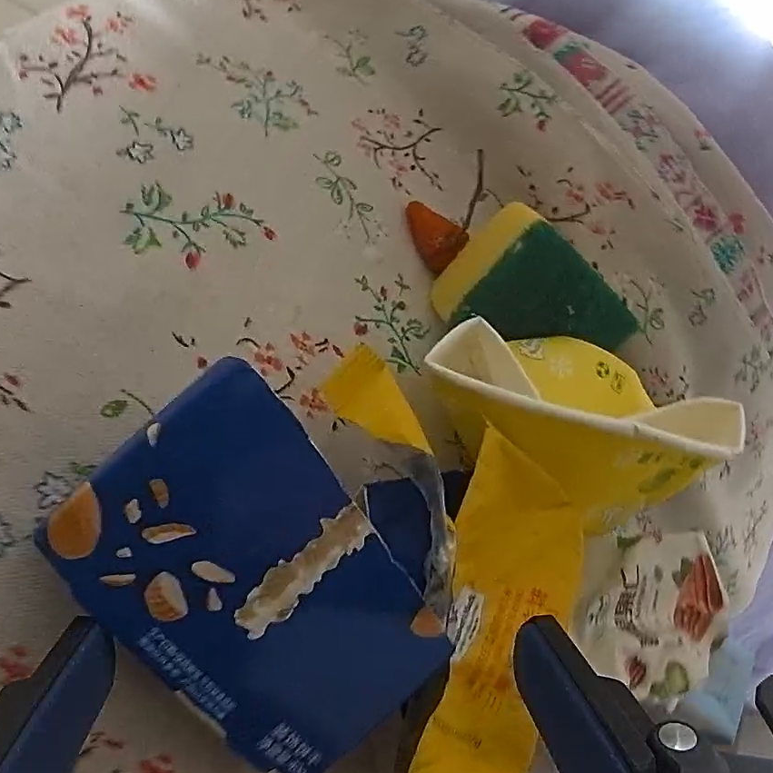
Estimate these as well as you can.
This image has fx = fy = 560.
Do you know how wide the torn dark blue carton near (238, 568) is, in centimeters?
5.5 centimeters
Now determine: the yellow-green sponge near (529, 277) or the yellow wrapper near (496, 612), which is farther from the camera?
the yellow-green sponge
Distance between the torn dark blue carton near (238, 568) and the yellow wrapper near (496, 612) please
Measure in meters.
0.086 meters
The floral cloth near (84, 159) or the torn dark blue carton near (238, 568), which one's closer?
the torn dark blue carton
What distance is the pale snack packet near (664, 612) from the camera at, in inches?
7.2 inches
